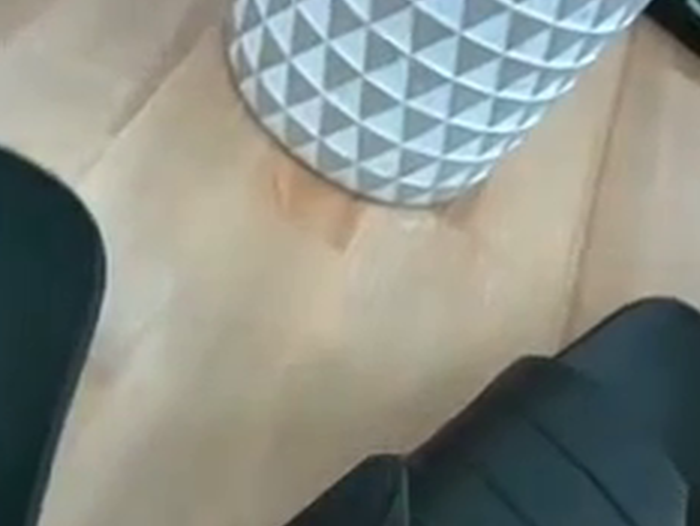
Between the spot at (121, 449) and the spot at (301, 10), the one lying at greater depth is the spot at (301, 10).
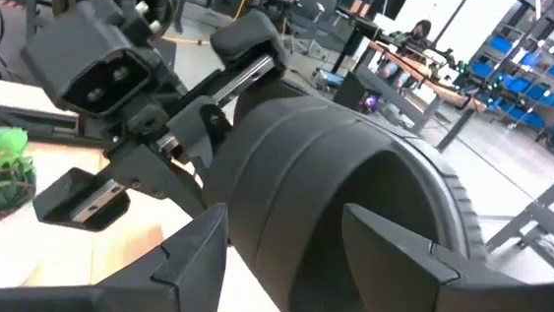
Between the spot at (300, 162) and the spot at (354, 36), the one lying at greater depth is the spot at (354, 36).
